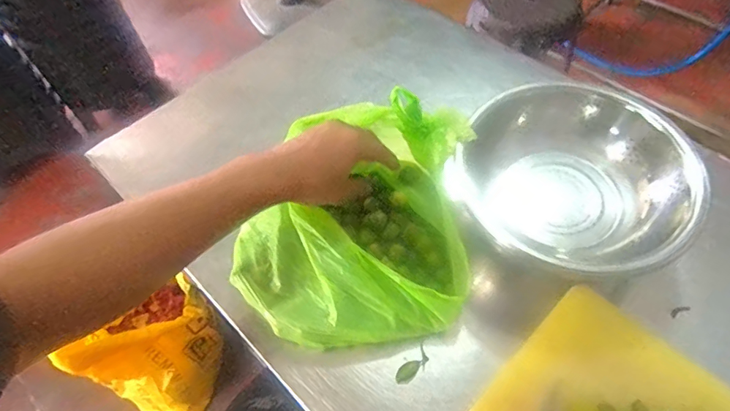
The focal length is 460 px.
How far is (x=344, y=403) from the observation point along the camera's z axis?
1.544 feet

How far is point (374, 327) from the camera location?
48.4 centimetres

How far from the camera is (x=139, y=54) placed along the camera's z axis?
1.605m

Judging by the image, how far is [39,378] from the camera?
120.0 cm

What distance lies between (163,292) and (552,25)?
1271mm

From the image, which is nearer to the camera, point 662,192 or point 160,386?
point 662,192

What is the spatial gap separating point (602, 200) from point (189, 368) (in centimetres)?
95.1

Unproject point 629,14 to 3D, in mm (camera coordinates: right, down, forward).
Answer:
(1073, -776, 1876)

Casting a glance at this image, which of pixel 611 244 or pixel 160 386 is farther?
pixel 160 386

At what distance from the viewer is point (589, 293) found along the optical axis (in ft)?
1.623

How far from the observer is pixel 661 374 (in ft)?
1.450

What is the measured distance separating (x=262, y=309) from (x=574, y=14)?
123.7cm

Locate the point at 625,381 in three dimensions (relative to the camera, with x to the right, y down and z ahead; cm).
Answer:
(24.6, 16.7, 43.8)

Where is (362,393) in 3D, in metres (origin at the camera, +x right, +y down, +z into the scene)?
(-0.003, 0.193, 0.474)

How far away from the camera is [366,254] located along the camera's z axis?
19.45 inches

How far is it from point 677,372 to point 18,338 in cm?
55.5

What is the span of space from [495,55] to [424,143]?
312 millimetres

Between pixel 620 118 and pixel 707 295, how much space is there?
23.3 cm

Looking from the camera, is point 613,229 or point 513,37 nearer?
point 613,229

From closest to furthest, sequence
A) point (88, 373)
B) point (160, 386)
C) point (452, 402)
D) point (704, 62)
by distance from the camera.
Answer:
point (452, 402) < point (88, 373) < point (160, 386) < point (704, 62)

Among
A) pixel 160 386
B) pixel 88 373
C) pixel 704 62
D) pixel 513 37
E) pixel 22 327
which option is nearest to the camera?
pixel 22 327

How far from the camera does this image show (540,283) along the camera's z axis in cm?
52.4

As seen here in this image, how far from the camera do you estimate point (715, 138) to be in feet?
4.936
